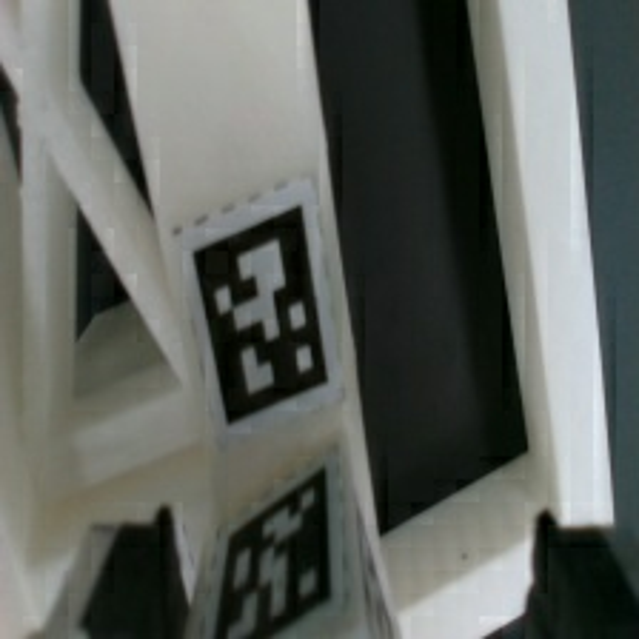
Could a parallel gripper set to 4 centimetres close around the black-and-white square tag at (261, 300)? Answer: Yes.
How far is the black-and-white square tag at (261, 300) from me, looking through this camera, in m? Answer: 0.083 metres.
